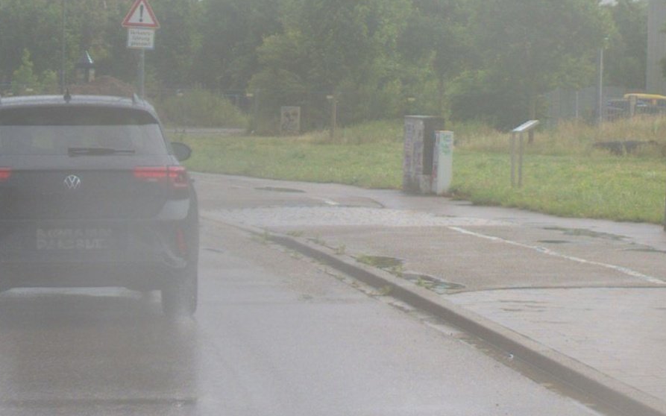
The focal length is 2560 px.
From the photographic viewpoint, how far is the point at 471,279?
20482mm

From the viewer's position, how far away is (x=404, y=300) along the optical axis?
19.5 metres

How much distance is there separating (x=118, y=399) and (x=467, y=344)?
7.57 ft

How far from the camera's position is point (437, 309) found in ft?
61.3

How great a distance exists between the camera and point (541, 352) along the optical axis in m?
15.1

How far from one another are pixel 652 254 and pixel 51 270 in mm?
8275

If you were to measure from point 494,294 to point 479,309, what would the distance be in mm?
1181

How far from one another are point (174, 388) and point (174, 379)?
0.15 meters

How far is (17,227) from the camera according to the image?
54.1 ft

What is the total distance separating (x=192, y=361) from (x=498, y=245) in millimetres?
8171

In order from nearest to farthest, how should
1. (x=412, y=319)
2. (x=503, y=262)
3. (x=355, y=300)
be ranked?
(x=412, y=319) → (x=355, y=300) → (x=503, y=262)

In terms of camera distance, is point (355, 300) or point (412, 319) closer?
point (412, 319)

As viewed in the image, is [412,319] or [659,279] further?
[659,279]

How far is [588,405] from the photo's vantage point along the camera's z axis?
13046 millimetres

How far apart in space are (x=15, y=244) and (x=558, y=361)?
393cm

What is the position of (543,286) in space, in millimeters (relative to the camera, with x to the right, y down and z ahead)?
(1590, 590, 19427)

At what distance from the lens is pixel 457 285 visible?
64.1ft

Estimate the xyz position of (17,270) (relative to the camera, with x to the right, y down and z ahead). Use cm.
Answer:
(-204, 40, 1649)

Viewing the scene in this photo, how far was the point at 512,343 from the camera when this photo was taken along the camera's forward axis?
1566 centimetres

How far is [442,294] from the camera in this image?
1888 centimetres

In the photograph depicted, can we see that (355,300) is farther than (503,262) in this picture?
No

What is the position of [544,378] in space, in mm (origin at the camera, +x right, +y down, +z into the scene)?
(1165, 935, 14155)

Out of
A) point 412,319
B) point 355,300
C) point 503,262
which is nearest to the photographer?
point 412,319
